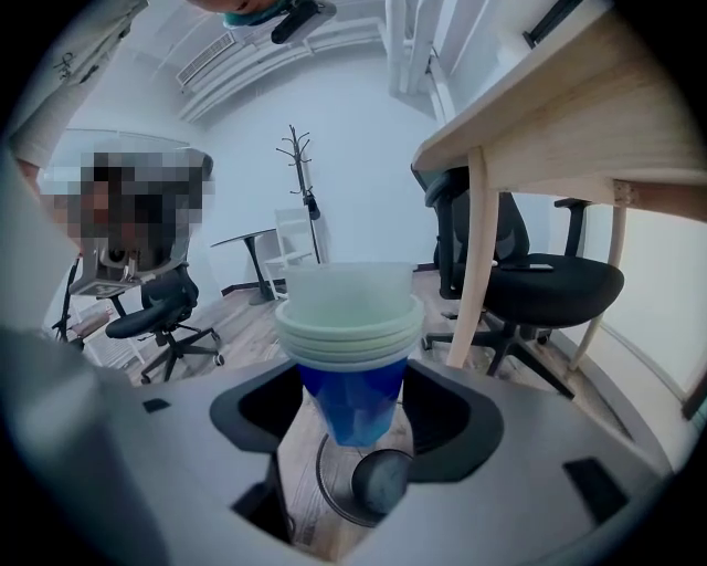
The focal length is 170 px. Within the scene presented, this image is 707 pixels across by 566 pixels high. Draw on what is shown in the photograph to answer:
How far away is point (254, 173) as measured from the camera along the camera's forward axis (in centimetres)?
163.6

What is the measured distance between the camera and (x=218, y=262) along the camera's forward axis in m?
2.205

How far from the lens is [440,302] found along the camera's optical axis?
113.8 cm

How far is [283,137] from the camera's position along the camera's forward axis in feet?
4.823

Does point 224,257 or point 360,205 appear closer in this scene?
point 360,205

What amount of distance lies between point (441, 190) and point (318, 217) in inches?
58.45

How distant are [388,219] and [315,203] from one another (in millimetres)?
766

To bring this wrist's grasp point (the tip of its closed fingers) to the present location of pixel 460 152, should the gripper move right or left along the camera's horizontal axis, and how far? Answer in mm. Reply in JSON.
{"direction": "right", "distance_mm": 180}

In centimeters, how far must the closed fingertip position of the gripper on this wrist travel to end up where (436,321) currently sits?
100.9

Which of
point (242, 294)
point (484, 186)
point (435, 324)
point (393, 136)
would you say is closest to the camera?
point (484, 186)

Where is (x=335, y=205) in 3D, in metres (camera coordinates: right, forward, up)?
(-0.187, 1.673, 0.759)

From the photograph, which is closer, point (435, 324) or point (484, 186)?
point (484, 186)

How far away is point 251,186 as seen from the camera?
169.3 centimetres

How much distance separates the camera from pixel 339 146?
145.3 cm

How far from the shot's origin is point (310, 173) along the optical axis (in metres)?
1.580

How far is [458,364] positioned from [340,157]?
1882 millimetres

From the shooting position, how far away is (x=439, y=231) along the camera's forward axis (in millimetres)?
411

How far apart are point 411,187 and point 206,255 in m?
2.885

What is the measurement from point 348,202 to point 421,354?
4.978 ft

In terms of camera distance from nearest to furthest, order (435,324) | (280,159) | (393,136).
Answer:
1. (435,324)
2. (393,136)
3. (280,159)

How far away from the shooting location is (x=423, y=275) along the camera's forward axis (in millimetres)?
1693

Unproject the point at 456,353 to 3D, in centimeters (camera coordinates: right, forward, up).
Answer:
(24.9, 34.1, -18.3)

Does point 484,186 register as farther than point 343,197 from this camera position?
No

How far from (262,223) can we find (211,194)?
102.6cm

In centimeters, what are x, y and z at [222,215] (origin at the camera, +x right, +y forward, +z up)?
(-178.6, 186.3, 84.8)

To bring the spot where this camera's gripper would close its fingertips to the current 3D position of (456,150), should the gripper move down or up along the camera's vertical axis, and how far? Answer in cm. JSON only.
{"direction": "up", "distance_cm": 25.4}

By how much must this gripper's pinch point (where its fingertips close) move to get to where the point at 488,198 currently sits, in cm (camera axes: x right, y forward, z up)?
(21.9, 9.7, 17.6)
